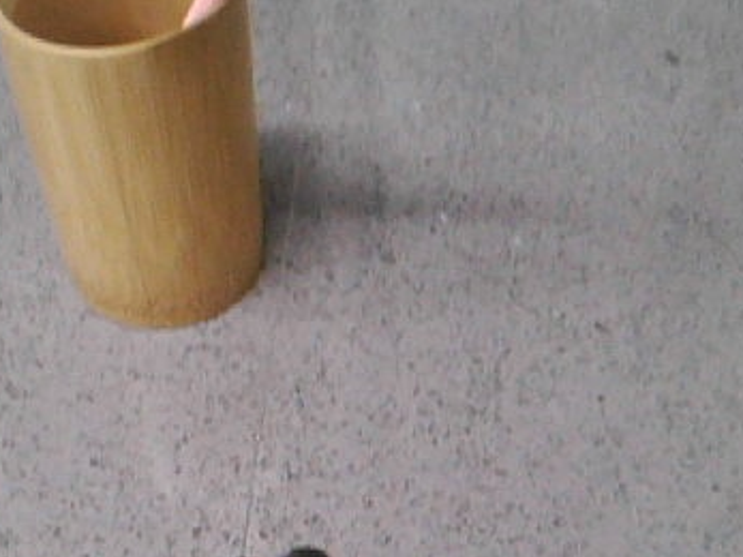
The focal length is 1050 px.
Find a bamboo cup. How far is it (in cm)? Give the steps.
Position in the image: (135, 106)
Opposite edges: (30, 147), (252, 82)
Apparent span = √((252 - 30)² + (147 - 82)²) = 231 px
Actual span ≈ 7.5 cm
Distance from the camera = focal length × actual span / apparent span = 1050 × 7.5 / 231 = 34.1 cm
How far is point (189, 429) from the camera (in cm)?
37.4
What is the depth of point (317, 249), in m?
0.426
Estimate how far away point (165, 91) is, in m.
0.311
